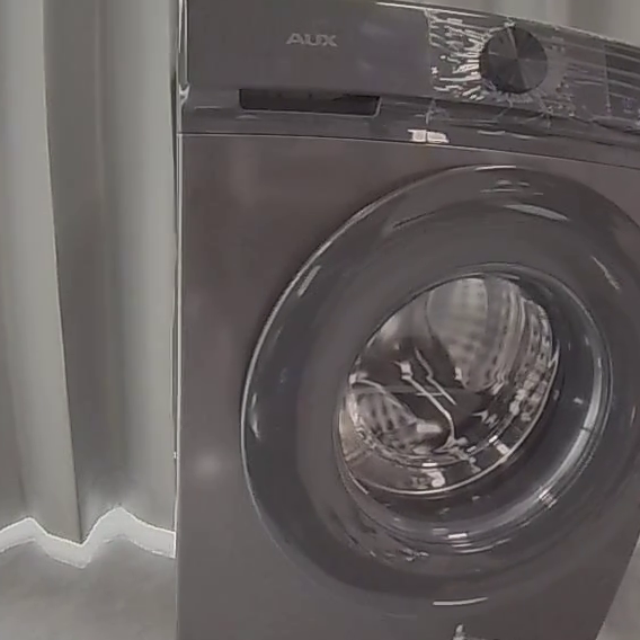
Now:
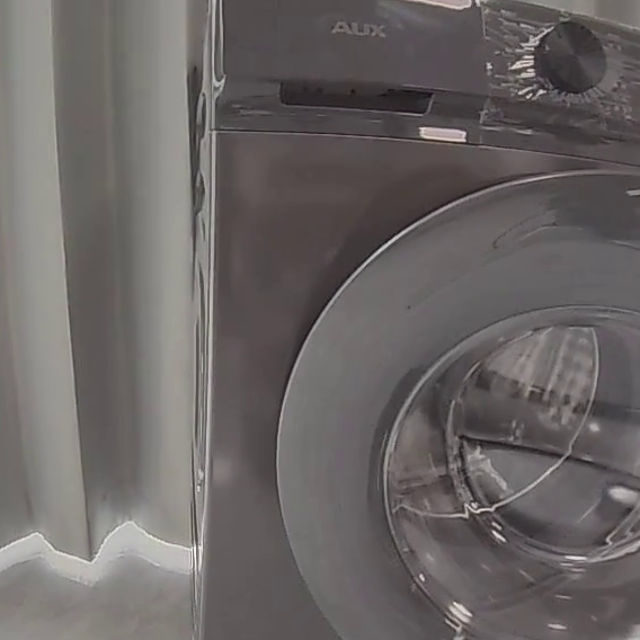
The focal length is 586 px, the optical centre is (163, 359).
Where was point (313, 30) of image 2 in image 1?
[270, 42]
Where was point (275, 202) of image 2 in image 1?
[236, 197]
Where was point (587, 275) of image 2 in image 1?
[532, 263]
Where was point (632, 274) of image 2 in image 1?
[578, 262]
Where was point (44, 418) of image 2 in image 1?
[37, 406]
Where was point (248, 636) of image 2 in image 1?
[221, 604]
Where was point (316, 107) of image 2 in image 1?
[272, 111]
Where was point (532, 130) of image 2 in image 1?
[487, 129]
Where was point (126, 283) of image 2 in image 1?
[114, 277]
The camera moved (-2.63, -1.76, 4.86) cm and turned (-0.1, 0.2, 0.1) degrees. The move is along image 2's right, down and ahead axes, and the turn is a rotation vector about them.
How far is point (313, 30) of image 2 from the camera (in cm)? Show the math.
In image 1: (270, 42)
Lens distortion: too large to triangulate
Estimated depth ~ 39.8 cm
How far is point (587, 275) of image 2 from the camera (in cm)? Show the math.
In image 1: (532, 263)
Lens distortion: too large to triangulate
Estimated depth ~ 43.0 cm
